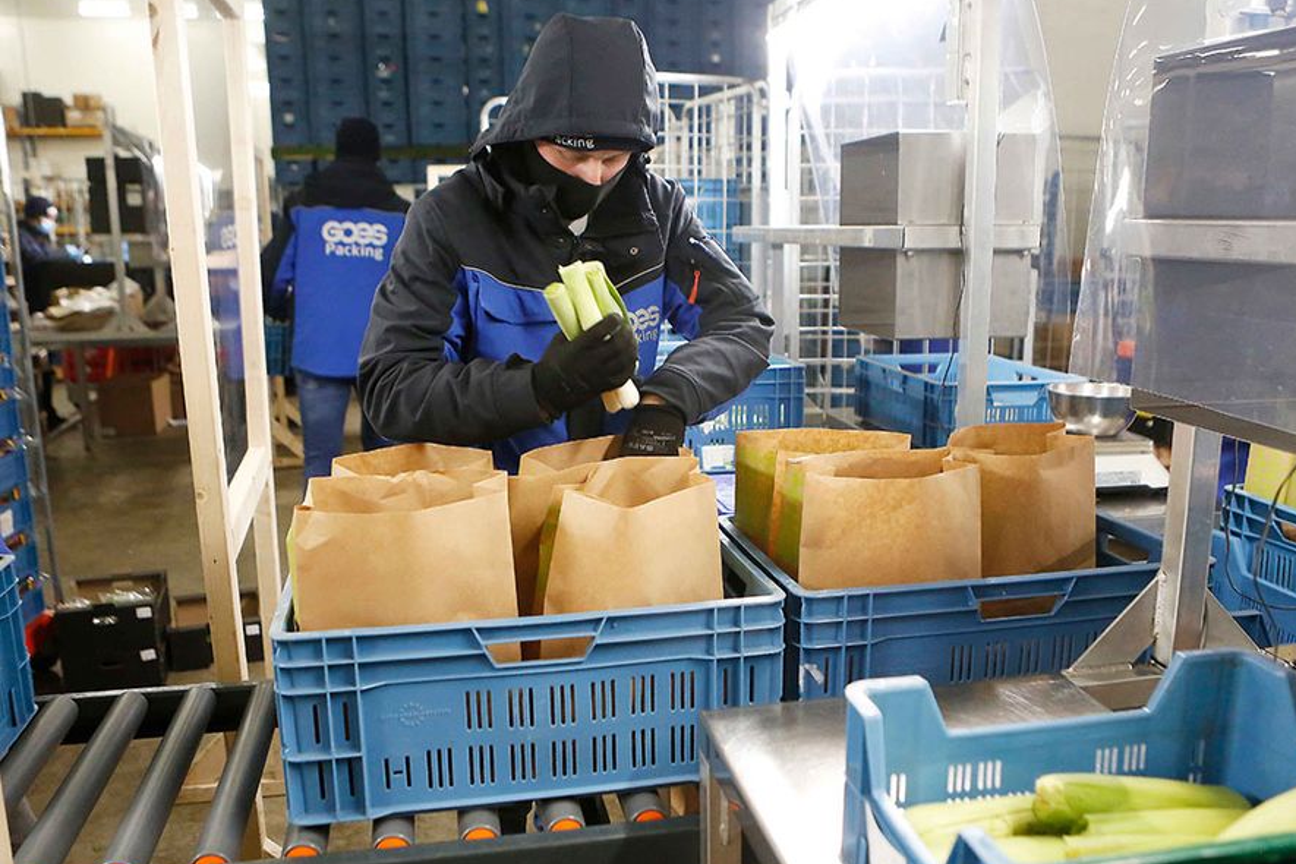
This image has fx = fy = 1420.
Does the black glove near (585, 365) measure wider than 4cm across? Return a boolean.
True
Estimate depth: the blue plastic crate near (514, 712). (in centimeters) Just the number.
163
